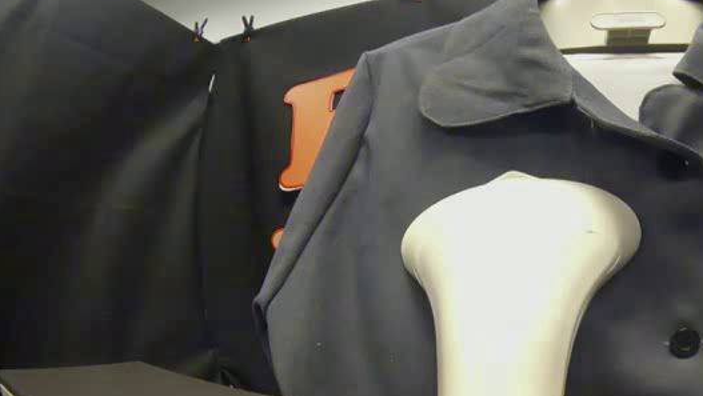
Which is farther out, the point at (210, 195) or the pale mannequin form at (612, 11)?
Ranking the point at (210, 195) and the pale mannequin form at (612, 11) by depth, the farther comes out as the point at (210, 195).
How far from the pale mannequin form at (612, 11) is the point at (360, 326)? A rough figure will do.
The distance from the point at (360, 326) to the pale mannequin form at (612, 11) is 29 centimeters.
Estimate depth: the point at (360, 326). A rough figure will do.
The point at (360, 326) is at a depth of 23 centimeters.
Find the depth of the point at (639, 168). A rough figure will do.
The camera is separated from the point at (639, 168) by 18 centimeters.
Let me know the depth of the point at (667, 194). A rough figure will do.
The camera is separated from the point at (667, 194) by 17 centimeters.
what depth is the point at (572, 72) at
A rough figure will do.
The point at (572, 72) lies at roughly 22 centimeters from the camera.
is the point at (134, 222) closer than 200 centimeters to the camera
Yes.
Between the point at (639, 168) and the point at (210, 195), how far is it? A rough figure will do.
A string stretched from the point at (210, 195) to the point at (639, 168) would measure 116 centimeters.
